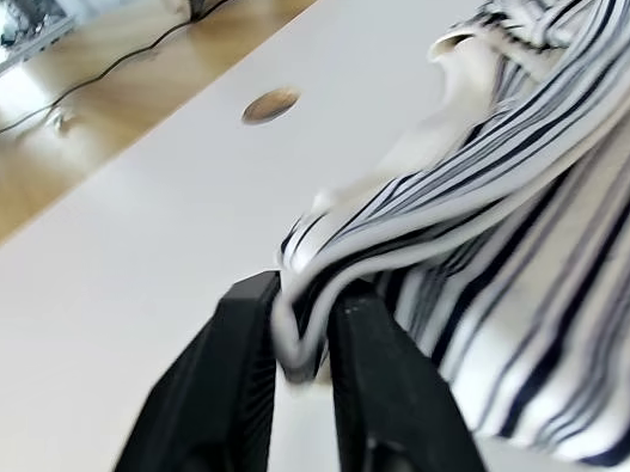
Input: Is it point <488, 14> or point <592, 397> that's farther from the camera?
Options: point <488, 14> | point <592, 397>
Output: point <488, 14>
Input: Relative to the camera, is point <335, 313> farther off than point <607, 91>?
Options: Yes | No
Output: No
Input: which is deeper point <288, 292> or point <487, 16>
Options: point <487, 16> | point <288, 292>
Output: point <487, 16>
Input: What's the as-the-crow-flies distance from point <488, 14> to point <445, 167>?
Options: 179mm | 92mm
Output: 179mm
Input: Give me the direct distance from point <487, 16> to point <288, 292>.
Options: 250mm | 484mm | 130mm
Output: 250mm
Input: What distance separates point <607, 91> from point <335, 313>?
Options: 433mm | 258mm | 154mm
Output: 154mm
